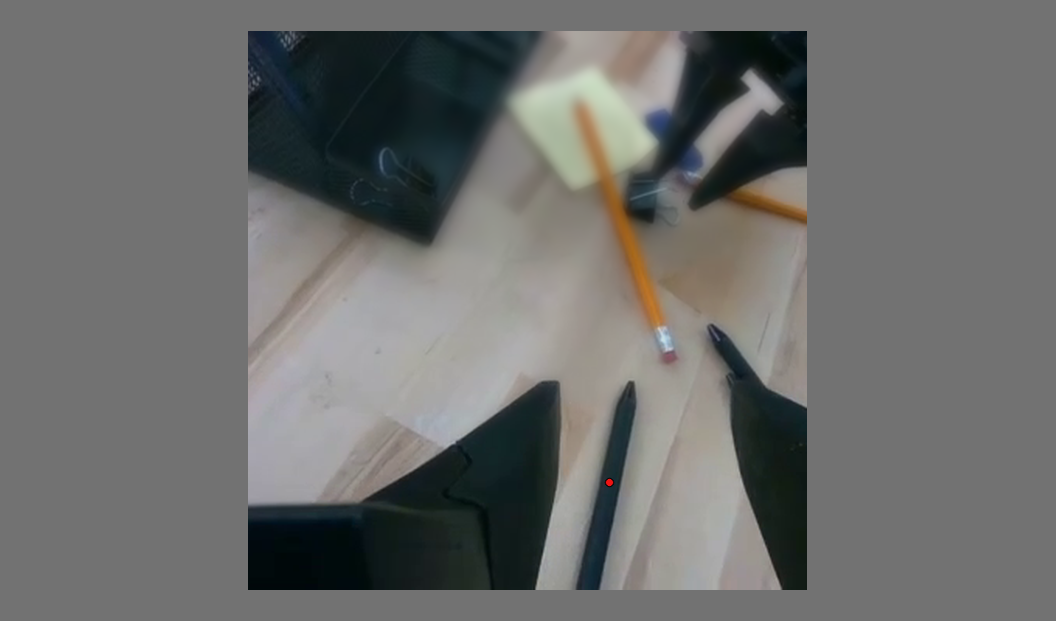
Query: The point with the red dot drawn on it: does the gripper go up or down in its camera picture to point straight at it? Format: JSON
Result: {"answer": "down"}
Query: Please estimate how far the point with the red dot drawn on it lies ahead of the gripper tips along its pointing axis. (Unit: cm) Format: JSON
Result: {"answer_cm": 10}
